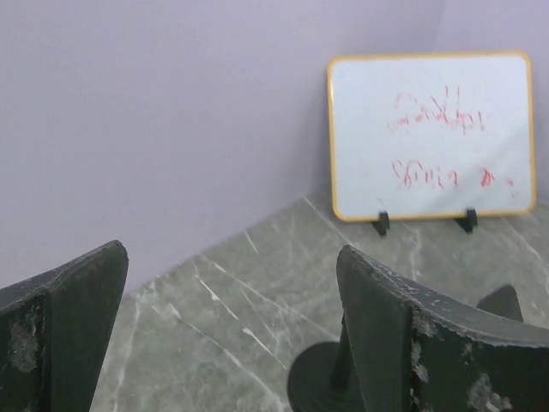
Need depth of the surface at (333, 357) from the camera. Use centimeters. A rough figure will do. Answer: 44 centimeters
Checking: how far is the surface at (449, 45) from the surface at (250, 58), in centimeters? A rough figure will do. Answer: 50 centimeters
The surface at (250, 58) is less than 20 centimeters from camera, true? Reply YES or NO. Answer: NO
